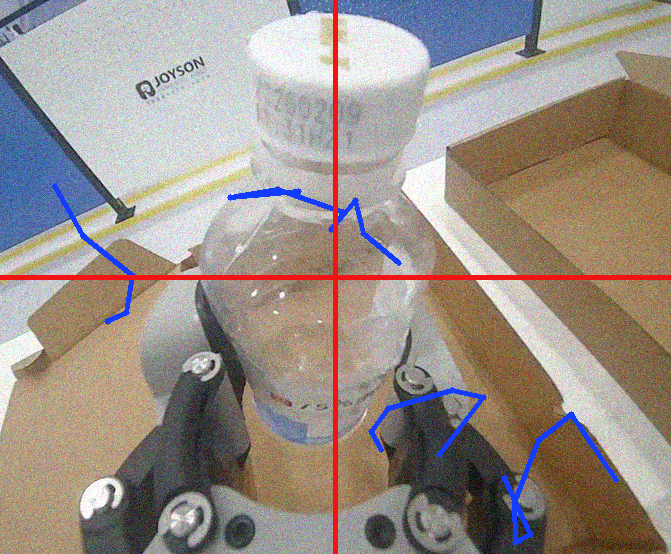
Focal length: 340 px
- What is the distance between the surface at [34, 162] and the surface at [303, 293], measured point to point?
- 101.4 inches
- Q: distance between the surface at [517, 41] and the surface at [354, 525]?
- 116.2 inches
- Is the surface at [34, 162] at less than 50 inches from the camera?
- No
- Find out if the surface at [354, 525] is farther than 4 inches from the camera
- No
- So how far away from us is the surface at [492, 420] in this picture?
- 9.3 inches
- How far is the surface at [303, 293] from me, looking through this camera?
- 3.3 inches
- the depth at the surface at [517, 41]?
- 88.6 inches
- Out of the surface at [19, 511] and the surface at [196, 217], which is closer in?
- The surface at [19, 511]
